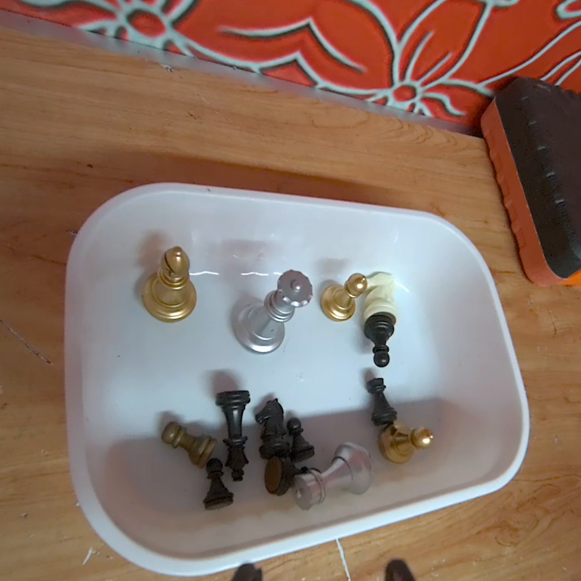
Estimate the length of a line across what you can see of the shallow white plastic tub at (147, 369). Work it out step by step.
True size ≈ 16.4 cm
Edges: (235, 190), (325, 541)
Size in the image = sqrt((325 - 235)^2 + (541 - 190)^2) = 362 px
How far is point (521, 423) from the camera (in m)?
0.251
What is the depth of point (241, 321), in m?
0.254
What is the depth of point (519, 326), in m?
0.377
